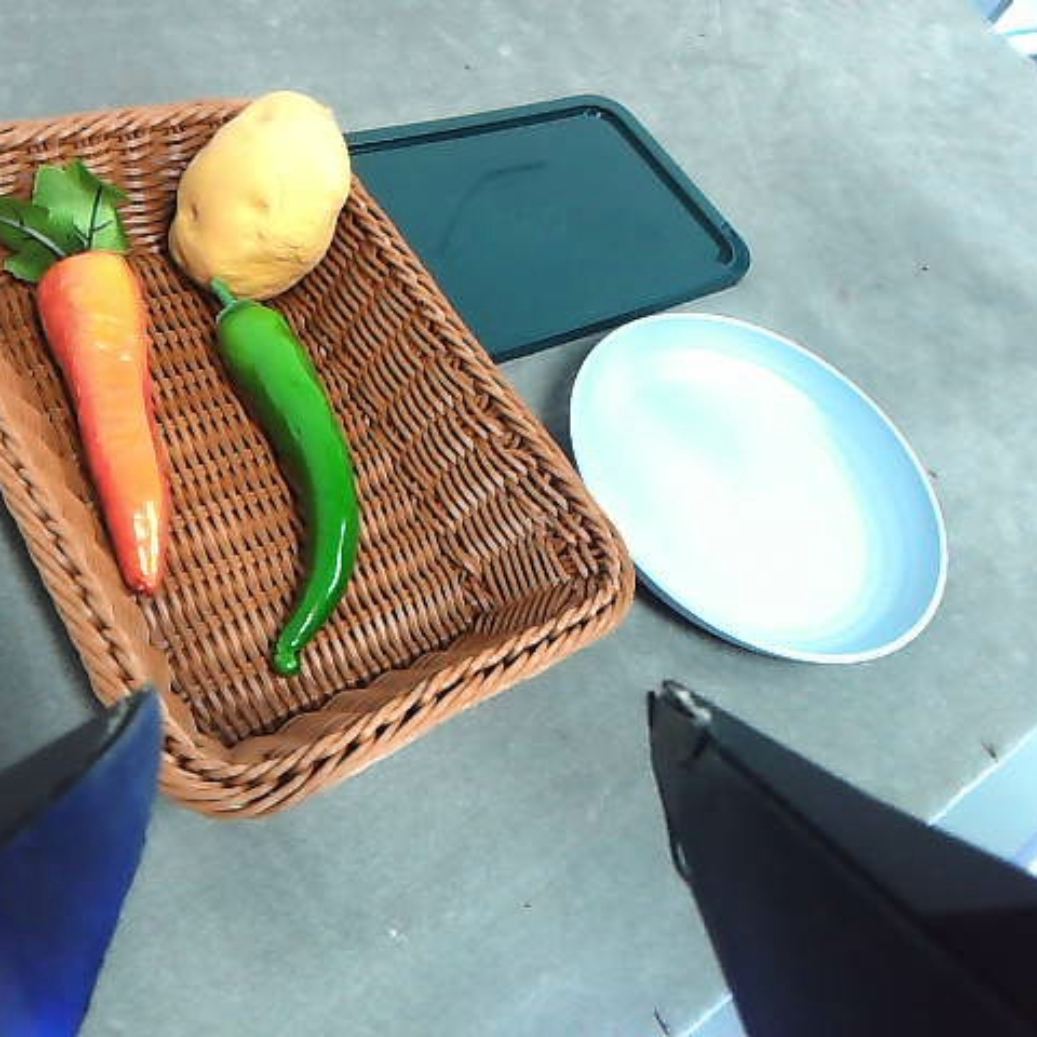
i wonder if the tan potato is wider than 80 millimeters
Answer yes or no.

No

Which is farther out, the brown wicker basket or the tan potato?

tan potato

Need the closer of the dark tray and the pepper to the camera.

pepper

